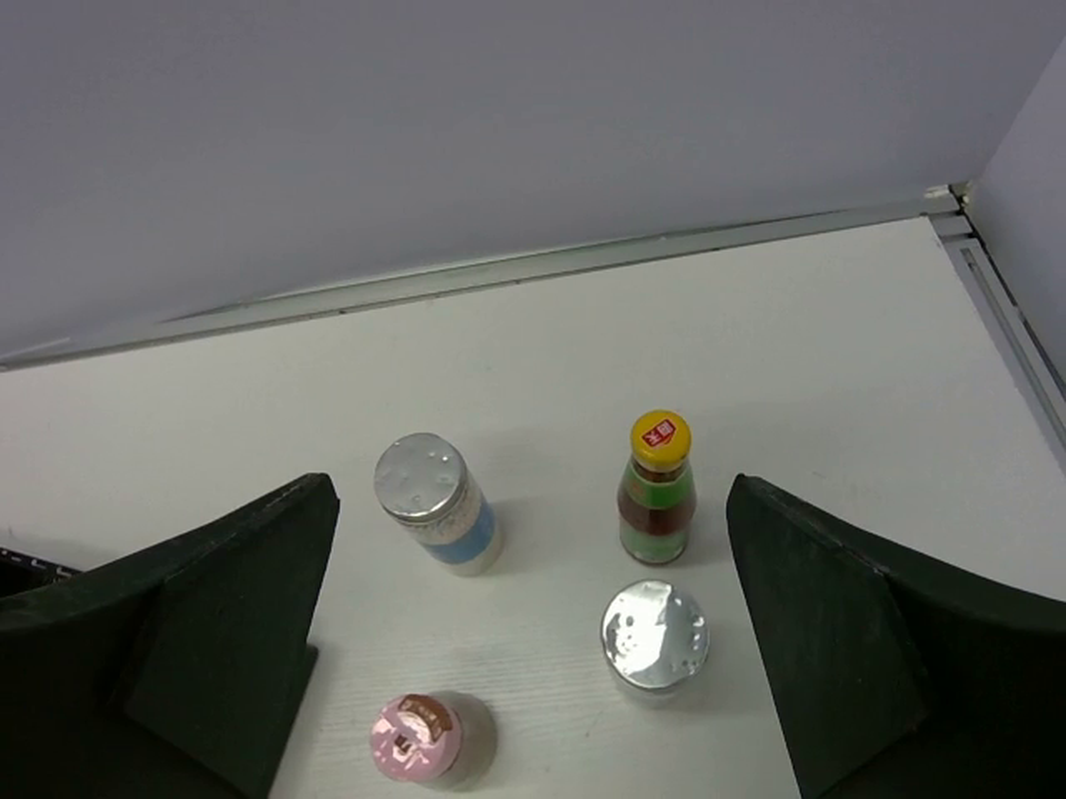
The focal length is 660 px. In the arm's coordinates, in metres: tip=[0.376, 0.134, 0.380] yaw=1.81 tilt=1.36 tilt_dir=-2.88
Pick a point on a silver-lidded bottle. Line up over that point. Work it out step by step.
Silver-lidded bottle: pixel (427, 490)
Going straight down, the gripper lands at: (609, 674)
Error right in the picture ≈ -0.099 m
Error up in the picture ≈ 0.092 m
Picture right, in the arm's axes = (cos(yaw), sin(yaw)) = (cos(1.81), sin(1.81)) = (-0.237, 0.972)
Picture up, in the arm's axes = (-sin(yaw), cos(yaw)) = (-0.972, -0.237)
Move = error right × picture right + error up × picture up = -0.099 × (-0.237, 0.972) + 0.092 × (-0.972, -0.237) = (-0.066, -0.118) m
New position = tip + move = (0.376, 0.134) + (-0.066, -0.118) = (0.310, 0.016) m
Distance to move = √((-0.066)² + (-0.118)²) = 0.135 m
Lined up before moving (within 0.02 m)? 0.135 ≥ 0.02, so no
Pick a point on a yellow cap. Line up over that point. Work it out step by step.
Yellow cap: pixel (660, 436)
Going straight down, the gripper lands at: (609, 674)
Error right in the picture ≈ 0.042 m
Error up in the picture ≈ 0.099 m
Picture right, in the arm's axes = (cos(yaw), sin(yaw)) = (cos(1.81), sin(1.81)) = (-0.237, 0.972)
Picture up, in the arm's axes = (-sin(yaw), cos(yaw)) = (-0.972, -0.237)
Move = error right × picture right + error up × picture up = 0.042 × (-0.237, 0.972) + 0.099 × (-0.972, -0.237) = (-0.106, 0.017) m
New position = tip + move = (0.376, 0.134) + (-0.106, 0.017) = (0.270, 0.151) m
Distance to move = √((-0.106)² + 0.017²) = 0.107 m
Lined up before moving (within 0.02 m)? 0.107 ≥ 0.02, so no
